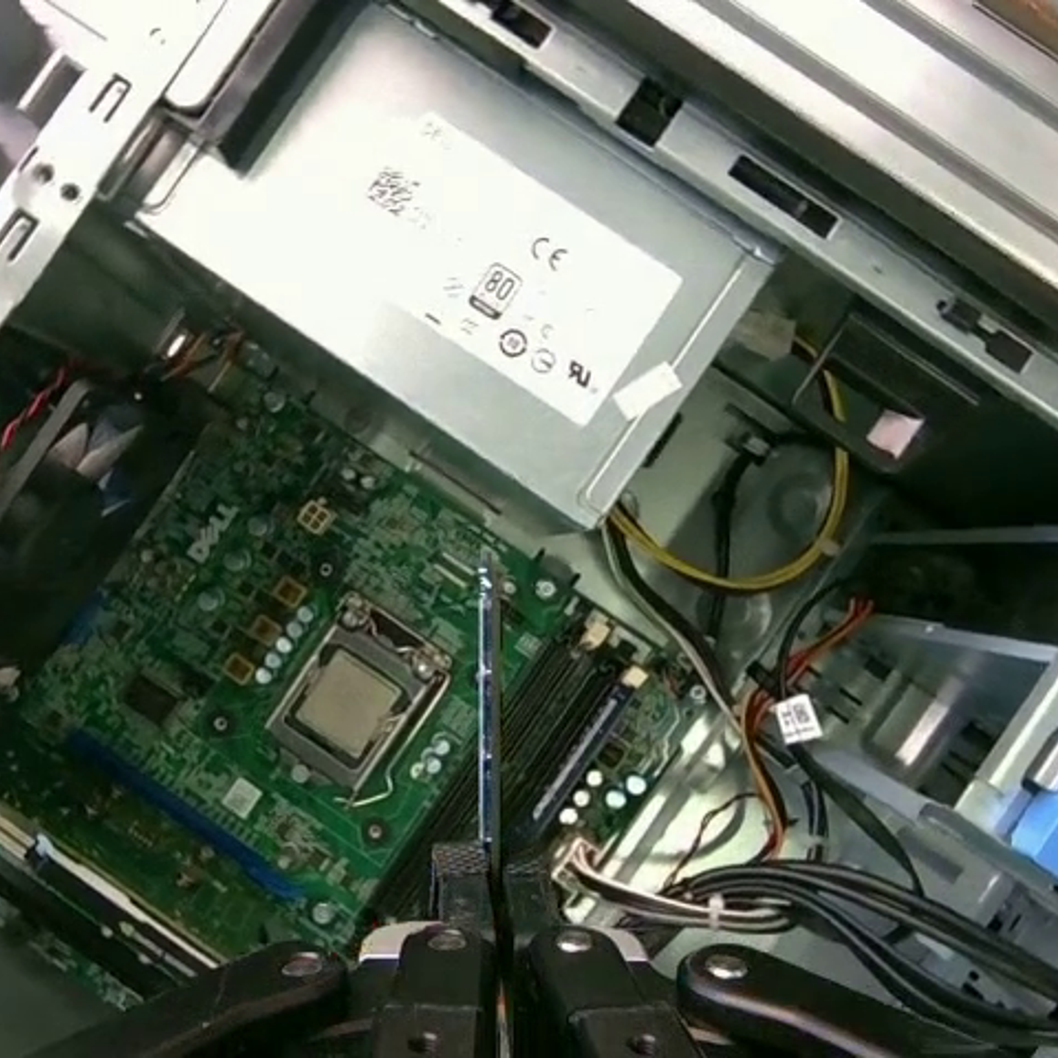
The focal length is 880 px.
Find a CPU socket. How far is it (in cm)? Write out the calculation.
Position in the image: (371, 682)
Edges: (313, 768), (406, 628)
Span in pixels = √((406 - 313)² + (768 - 628)²) = 168 px
True span ≈ 6.5 cm
Distance = focal length · true span / span in pixels = 880 · 6.5 / 168 = 34.0 cm
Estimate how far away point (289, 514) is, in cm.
34.7
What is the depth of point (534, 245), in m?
0.207
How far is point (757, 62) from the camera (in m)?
0.189
